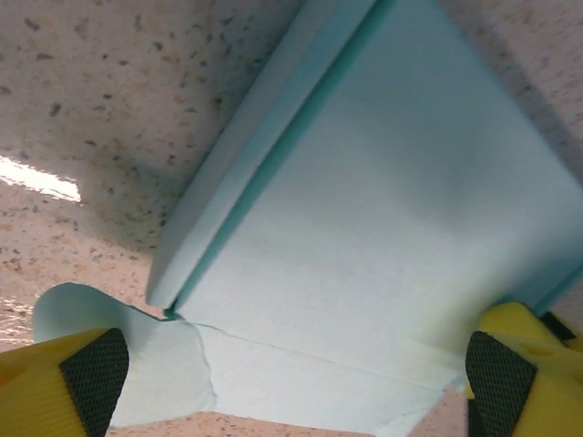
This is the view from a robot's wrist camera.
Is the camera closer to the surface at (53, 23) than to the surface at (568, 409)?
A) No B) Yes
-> A
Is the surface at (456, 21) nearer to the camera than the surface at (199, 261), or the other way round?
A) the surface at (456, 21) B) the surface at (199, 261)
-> B
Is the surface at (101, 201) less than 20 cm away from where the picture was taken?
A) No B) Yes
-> B
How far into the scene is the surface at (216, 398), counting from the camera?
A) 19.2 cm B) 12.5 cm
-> B
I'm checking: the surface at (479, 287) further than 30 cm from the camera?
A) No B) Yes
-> A
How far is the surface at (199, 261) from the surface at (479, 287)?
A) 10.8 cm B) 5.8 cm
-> A
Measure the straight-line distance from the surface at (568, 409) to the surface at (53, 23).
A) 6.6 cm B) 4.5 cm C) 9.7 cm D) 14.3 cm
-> D
